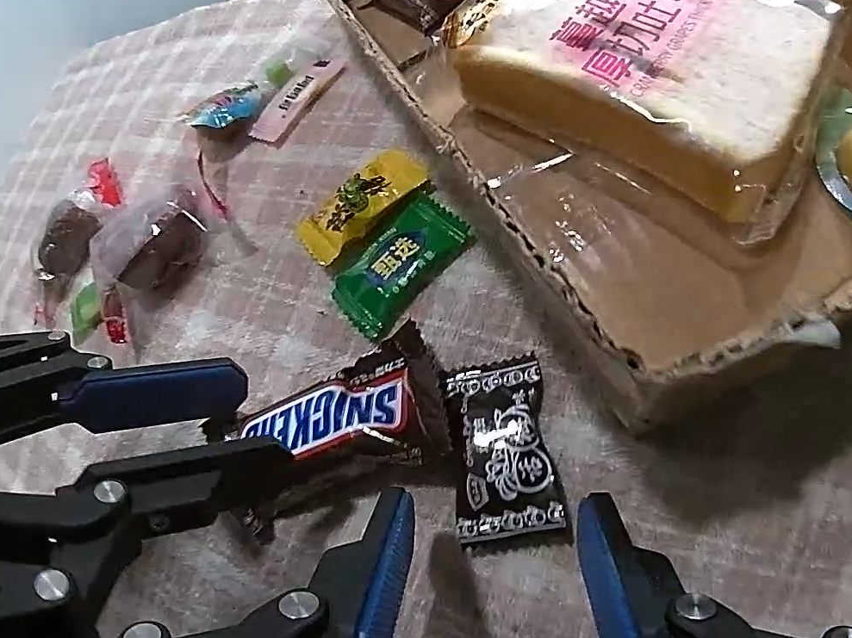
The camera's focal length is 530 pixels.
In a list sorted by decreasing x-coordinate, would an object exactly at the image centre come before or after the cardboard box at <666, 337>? after
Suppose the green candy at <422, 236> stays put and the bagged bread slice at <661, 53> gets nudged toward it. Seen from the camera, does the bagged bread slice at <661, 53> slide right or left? left
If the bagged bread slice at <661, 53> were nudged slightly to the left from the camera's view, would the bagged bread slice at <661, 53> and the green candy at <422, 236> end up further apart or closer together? closer together
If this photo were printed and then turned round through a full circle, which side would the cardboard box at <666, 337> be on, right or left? right
